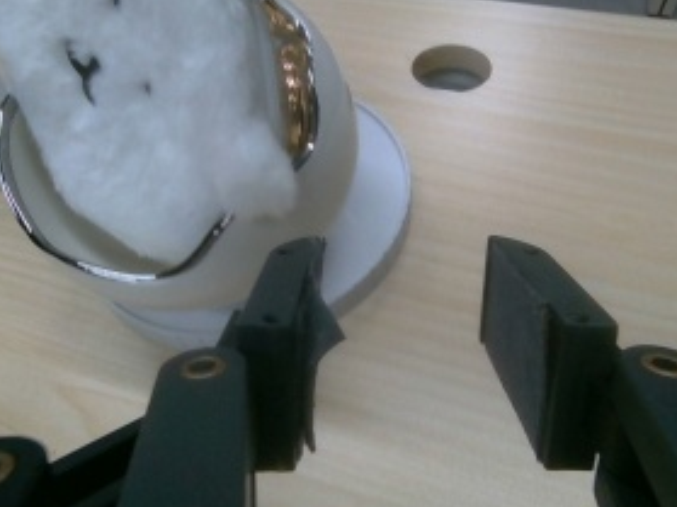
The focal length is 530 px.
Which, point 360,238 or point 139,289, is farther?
point 360,238

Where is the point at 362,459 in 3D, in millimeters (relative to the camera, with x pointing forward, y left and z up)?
(202, -10, -79)

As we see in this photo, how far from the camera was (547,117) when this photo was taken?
0.972 ft

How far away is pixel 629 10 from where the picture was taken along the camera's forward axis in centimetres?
143.3

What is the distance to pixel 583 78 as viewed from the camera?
312 mm

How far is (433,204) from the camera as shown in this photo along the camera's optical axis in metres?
0.27

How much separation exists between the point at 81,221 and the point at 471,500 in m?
0.18

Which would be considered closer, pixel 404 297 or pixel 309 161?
pixel 309 161

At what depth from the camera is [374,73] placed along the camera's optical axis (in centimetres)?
33.5

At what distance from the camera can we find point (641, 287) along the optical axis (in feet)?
0.75

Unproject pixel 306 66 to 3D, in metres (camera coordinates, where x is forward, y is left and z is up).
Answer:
(0.164, 0.010, 0.059)

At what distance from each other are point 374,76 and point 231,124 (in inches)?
8.51

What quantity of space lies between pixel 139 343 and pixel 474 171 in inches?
7.35

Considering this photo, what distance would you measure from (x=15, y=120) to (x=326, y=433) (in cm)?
16.9

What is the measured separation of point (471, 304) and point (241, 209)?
0.415 ft

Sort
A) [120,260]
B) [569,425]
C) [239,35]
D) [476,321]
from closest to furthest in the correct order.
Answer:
1. [569,425]
2. [239,35]
3. [120,260]
4. [476,321]

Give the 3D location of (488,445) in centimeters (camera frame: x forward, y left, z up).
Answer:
(20.0, -5.7, -7.3)

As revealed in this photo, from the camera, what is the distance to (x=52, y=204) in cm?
20.4

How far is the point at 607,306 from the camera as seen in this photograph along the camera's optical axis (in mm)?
226

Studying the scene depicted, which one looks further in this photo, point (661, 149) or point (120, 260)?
point (661, 149)

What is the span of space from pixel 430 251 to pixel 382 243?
0.03 m

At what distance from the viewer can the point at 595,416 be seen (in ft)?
0.24

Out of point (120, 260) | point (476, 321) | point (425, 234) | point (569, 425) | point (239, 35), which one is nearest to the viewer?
point (569, 425)
